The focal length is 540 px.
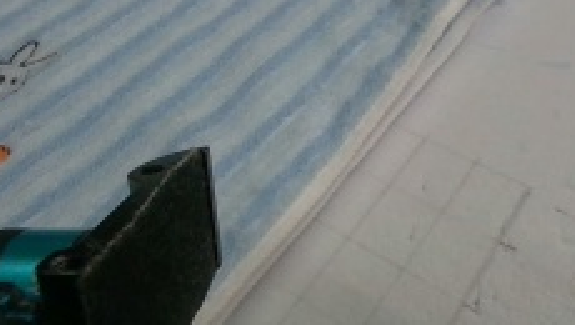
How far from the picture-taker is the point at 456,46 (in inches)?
8.48

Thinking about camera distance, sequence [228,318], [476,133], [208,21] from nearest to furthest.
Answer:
[228,318]
[476,133]
[208,21]

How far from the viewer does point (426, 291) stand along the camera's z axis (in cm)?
15.1

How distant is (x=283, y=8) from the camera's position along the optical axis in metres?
0.245

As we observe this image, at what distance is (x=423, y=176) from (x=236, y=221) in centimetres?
6.2

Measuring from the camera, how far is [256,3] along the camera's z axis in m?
0.249

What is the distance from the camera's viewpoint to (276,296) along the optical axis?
0.157 metres

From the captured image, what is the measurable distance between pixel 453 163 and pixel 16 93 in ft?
0.551

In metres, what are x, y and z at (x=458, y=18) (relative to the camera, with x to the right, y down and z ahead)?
(0.074, -0.062, 0.224)

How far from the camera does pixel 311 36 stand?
0.756 ft

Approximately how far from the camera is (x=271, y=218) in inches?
6.78

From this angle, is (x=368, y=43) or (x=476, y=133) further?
(x=368, y=43)

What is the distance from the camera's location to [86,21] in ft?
0.830

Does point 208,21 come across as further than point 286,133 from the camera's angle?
Yes

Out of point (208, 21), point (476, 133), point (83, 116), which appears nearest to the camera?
point (476, 133)

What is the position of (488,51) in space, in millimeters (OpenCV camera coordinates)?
(83, -46, 213)

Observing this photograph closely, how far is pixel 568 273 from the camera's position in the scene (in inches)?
5.82

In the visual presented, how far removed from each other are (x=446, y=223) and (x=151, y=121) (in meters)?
0.112

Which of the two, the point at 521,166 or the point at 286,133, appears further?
the point at 286,133

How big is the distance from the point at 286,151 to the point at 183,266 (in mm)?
101

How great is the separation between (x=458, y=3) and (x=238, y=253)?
13.7cm

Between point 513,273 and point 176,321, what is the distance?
10.3 cm

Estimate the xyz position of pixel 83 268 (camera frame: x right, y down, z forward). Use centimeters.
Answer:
(-2.4, 1.3, 7.0)
